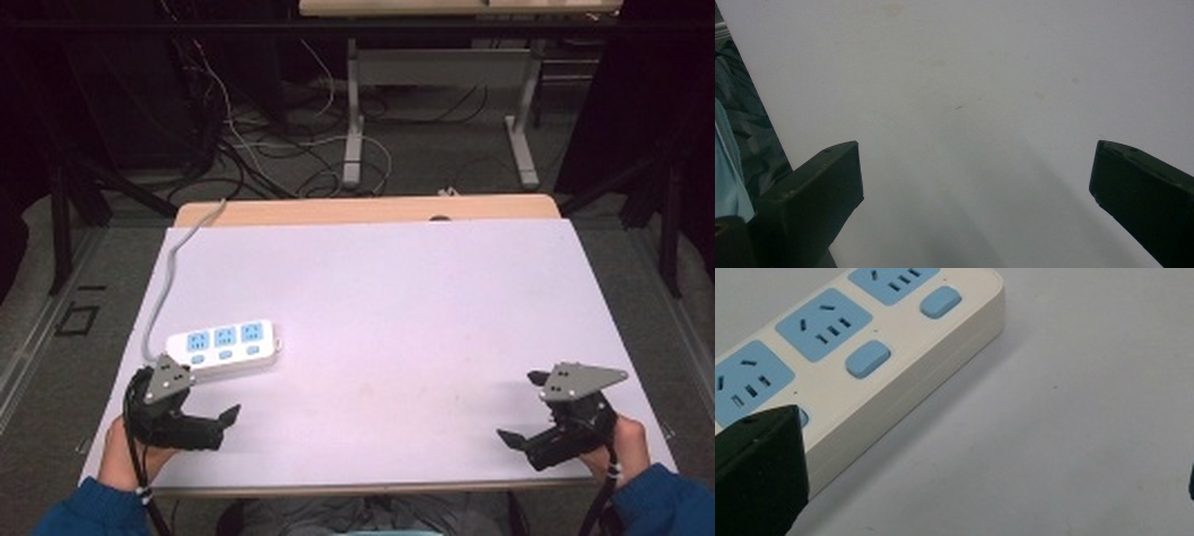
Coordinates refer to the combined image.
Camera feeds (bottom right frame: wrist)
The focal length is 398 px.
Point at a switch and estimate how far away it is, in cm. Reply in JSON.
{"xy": [867, 360], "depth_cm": 16.0}
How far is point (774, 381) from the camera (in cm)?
16.1
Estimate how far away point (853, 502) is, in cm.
16.3
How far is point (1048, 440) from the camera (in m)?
0.170
